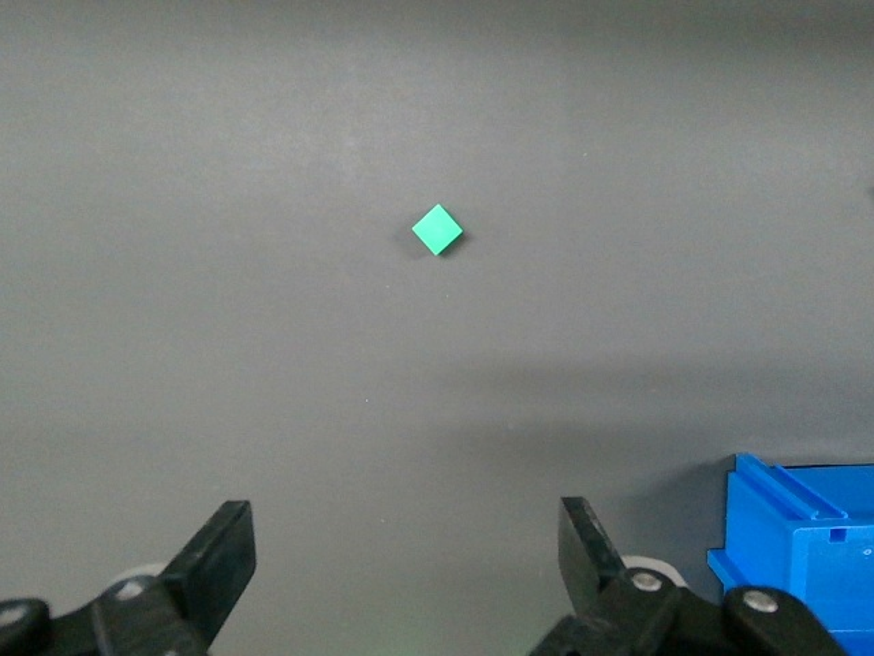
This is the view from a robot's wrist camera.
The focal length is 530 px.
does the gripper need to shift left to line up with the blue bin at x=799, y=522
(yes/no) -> no
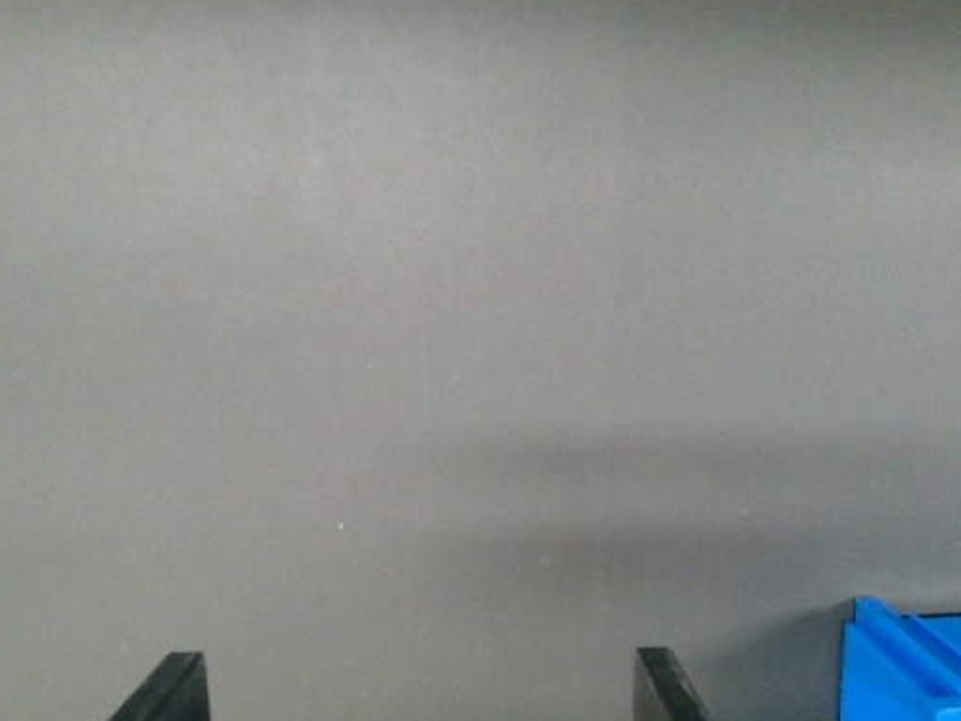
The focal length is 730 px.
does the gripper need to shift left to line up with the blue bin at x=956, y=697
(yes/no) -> no
